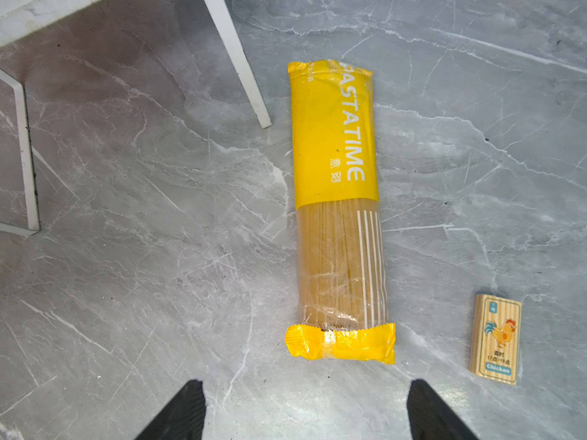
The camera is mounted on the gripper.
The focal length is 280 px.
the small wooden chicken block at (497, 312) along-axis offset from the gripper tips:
10.9 centimetres
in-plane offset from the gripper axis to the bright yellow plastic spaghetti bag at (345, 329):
2.9 centimetres right, 6.6 centimetres down
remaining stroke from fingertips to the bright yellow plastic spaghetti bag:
9.6 centimetres
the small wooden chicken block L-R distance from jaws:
15.3 centimetres right
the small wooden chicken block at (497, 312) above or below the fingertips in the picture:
above
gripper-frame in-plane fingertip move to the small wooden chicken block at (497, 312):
15.3 centimetres right, 6.2 centimetres down
